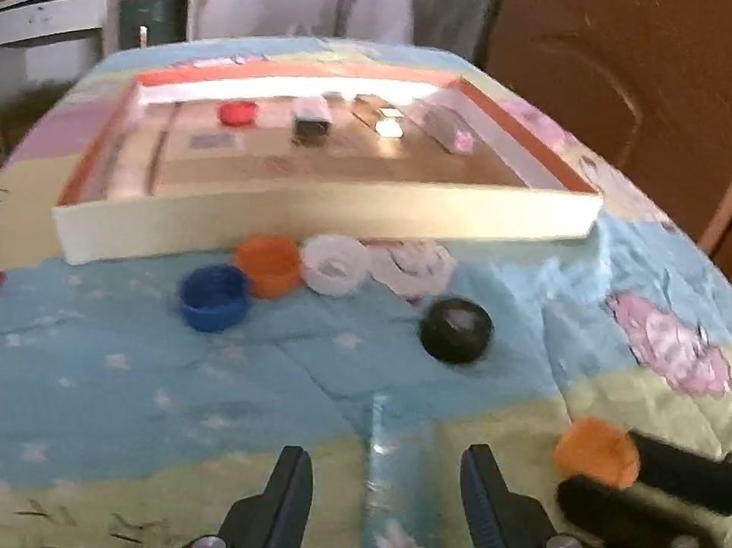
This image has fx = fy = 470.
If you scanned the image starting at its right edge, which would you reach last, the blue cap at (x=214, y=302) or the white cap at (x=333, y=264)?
the blue cap

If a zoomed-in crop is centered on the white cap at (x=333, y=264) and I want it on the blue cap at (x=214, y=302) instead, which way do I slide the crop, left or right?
left

